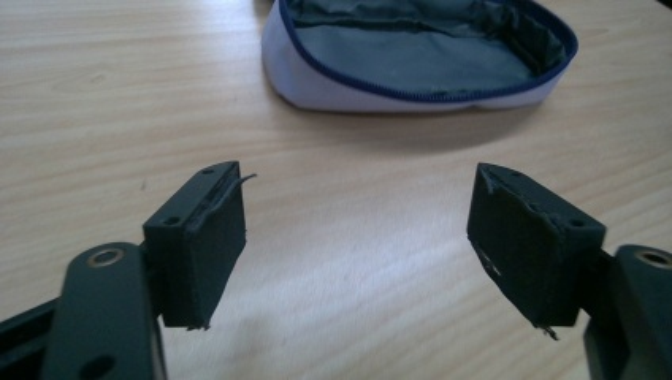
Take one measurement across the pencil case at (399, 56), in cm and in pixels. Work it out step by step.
Actual span ≈ 21.4 cm
Edge pixels: (262, 56), (572, 56)
Span in the image = 572 − 262 = 310 px
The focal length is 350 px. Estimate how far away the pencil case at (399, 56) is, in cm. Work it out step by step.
Distance = focal length × actual span ÷ span in the image = 350 × 21.4 ÷ 310 = 24.2 cm
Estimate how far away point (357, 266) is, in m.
0.167
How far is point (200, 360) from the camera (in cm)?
13.5
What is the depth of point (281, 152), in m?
0.201
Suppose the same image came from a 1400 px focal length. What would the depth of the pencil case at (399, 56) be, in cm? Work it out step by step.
Distance = focal length × actual span ÷ span in the image = 1400 × 21.4 ÷ 310 = 96.6 cm
